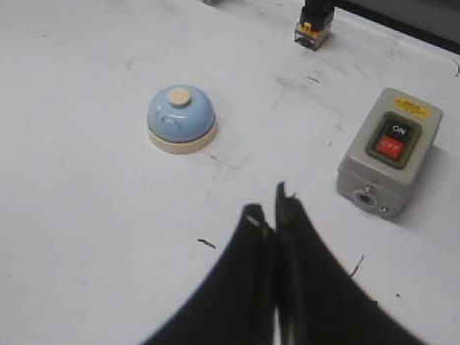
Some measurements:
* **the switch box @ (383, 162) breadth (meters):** 0.06
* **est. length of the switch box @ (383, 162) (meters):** 0.11
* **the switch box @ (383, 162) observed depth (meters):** 0.38
